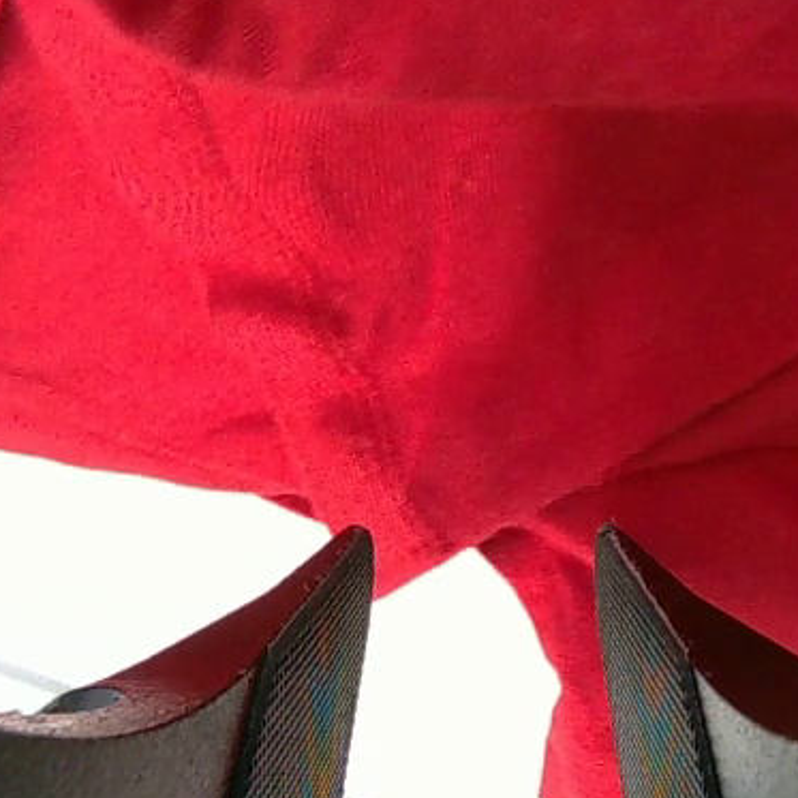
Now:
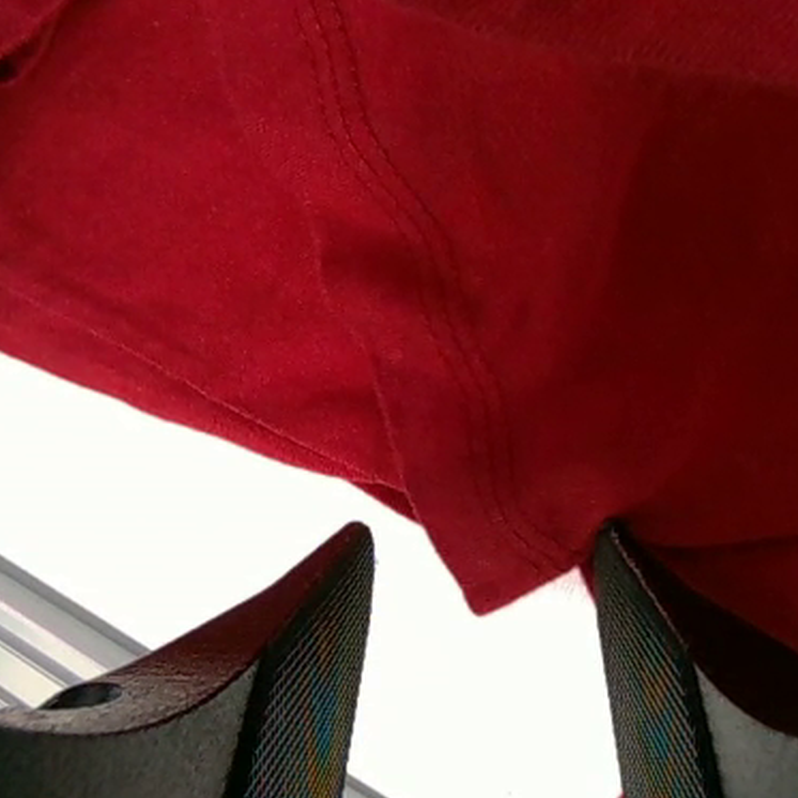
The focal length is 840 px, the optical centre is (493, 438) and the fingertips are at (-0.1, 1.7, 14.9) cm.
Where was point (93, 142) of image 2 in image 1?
out of view
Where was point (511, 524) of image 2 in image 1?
[403, 508]
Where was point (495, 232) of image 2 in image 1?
[349, 255]
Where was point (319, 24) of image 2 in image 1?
[178, 100]
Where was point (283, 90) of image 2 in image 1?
[152, 160]
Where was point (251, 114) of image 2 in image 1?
[127, 184]
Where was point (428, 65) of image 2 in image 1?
[269, 123]
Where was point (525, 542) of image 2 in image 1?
[416, 523]
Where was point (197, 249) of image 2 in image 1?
[96, 310]
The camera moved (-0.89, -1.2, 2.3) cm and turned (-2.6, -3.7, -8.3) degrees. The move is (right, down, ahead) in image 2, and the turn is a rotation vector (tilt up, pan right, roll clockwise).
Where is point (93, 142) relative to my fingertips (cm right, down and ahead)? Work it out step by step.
In image 1: out of view, so can't triangulate
Estimated depth: about 17.6 cm
Right of the camera: about -8.5 cm
Down from the camera: about -6.3 cm
Offset = (right, down, depth) - fingertips = (-8.5, -6.3, 17.6) - (-0.1, 1.7, 14.9) = (-8.4, -8.0, 2.7) cm
Would closing now pinch that exact spot? no
